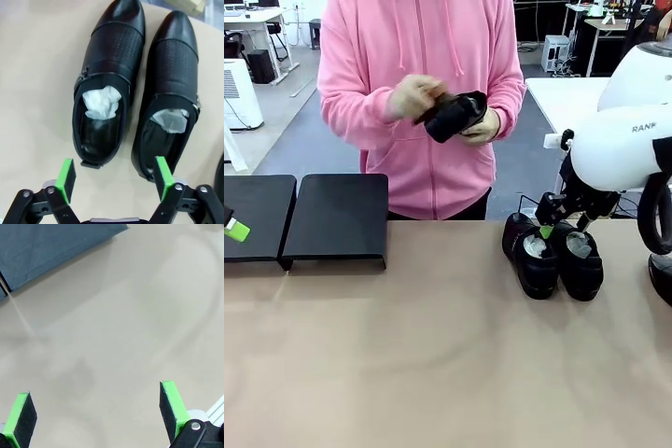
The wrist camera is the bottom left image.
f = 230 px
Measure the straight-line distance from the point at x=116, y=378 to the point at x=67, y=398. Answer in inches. 3.6 in.
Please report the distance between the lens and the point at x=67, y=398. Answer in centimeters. 37.1 cm.
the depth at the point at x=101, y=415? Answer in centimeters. 38.7 cm.
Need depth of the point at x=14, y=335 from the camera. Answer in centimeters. 35.2 cm.
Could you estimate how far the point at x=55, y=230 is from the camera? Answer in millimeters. 309 mm.
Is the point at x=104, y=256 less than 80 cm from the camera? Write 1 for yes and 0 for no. 1
